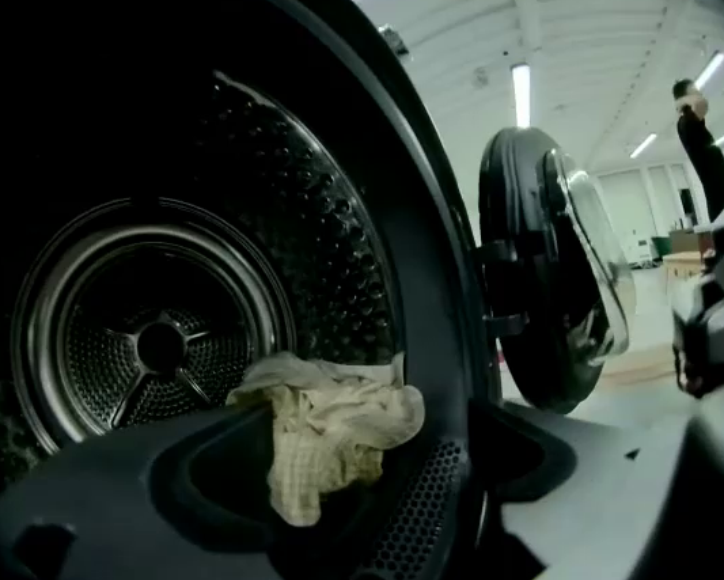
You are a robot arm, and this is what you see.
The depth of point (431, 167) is 14 cm.
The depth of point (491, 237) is 17 cm.
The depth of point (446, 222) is 15 cm.
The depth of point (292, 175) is 30 cm.
